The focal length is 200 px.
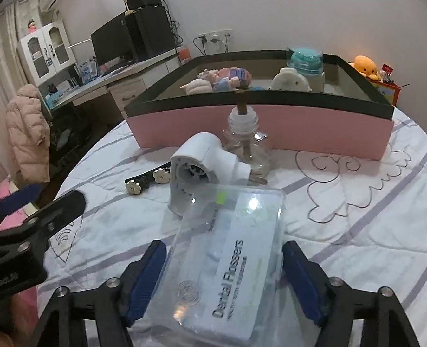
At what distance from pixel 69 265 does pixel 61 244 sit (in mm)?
36

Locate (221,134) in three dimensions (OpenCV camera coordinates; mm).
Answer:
(7, -39, 189)

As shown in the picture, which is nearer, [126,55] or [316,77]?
[316,77]

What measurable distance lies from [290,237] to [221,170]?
6.3 centimetres

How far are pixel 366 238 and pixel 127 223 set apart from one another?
0.184m

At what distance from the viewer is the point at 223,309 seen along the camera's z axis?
0.230 ft

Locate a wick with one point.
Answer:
[245, 138]

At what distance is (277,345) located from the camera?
68 mm

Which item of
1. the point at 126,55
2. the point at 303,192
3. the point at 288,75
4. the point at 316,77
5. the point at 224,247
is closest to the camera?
the point at 224,247

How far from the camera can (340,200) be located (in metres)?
0.124

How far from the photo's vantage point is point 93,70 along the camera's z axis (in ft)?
5.137

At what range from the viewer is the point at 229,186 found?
11.8cm

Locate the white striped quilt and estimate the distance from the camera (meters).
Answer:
(385,214), 0.102 meters

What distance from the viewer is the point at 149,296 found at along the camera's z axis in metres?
0.075

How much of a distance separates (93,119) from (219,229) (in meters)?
2.418

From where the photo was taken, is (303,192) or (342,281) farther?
(303,192)

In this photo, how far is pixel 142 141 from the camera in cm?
22.8

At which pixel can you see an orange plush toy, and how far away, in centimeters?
(366, 65), 68.0 centimeters

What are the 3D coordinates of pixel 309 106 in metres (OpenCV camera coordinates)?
(0.077, -0.057, 0.140)

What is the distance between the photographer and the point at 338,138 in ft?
0.482
